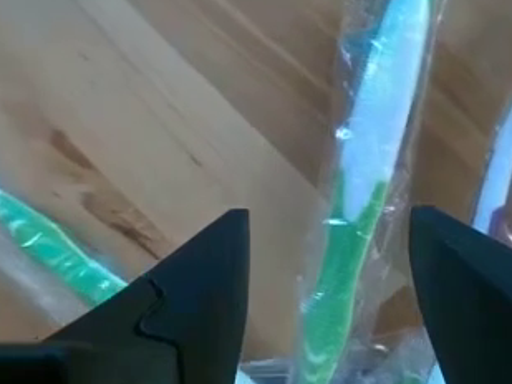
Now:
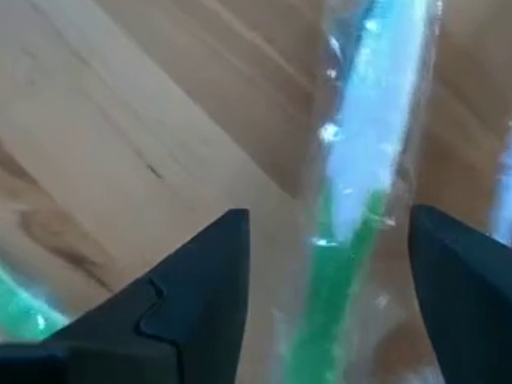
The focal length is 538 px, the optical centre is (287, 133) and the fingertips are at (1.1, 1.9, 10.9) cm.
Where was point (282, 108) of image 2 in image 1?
[304, 109]
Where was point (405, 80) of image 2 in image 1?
[405, 92]
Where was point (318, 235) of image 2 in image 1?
[332, 216]
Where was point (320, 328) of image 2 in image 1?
[333, 291]
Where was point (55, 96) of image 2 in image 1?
[111, 97]
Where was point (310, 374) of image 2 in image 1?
[325, 329]
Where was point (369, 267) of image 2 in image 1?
[374, 244]
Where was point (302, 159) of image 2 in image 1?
[320, 152]
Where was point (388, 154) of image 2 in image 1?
[391, 153]
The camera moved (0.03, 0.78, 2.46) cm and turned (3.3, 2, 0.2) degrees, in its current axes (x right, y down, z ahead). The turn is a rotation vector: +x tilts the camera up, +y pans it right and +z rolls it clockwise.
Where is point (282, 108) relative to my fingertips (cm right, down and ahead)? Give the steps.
In image 1: (304, 109)
Lens distortion: small
With the camera's turn undone = (304, 109) rotated by (-3.3, -2, -0.2) degrees = (285, 140)
Disparity in y = 140 - 108 = 32 px
Pixels from centre = 140 - 133 = 7 px
Depth = (focal length * move down - pixels from centre * move ahead) / disparity = (538 * 0.78 - 7 * 2.46) / 32 = (419.64 - 17.22) / 32 = 402.42 / 32 = 12.6 cm
Right of the camera = (x - centre x) * depth / focal length = (282 - 287) * 12.6 / 538 = -0.1 cm
Down from the camera = (y - centre y) * depth / focal length = (108 - 133) * 12.6 / 538 = -0.6 cm
From the fingertips = (right, down, depth) - fingertips = (-0.1, -0.6, 12.6) - (1.1, 1.9, 10.9) = (-1.2, -2.5, 1.7) cm
Would the fingertips close on that exact spot? no
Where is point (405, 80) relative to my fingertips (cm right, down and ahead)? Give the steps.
In image 1: (405, 92)
Lens distortion: small
With the camera's turn undone = (405, 92) rotated by (-3.3, -2, -0.2) degrees = (385, 123)
Disparity in y = 123 - 80 = 43 px
Pixels from centre = 123 - 133 = -10 px
Depth = (focal length * move down - pixels from centre * move ahead) / disparity = (538 * 0.78 - (-10) * 2.46) / 43 = (419.64 - (-24.6)) / 43 = 444.24 / 43 = 10.3 cm
Right of the camera = (x - centre x) * depth / focal length = (405 - 287) * 10.3 / 538 = 2.3 cm
Down from the camera = (y - centre y) * depth / focal length = (80 - 133) * 10.3 / 538 = -1.0 cm
From the fingertips = (right, down, depth) - fingertips = (2.3, -1.0, 10.3) - (1.1, 1.9, 10.9) = (1.2, -2.9, -0.6) cm
Would the fingertips close on that exact spot? no
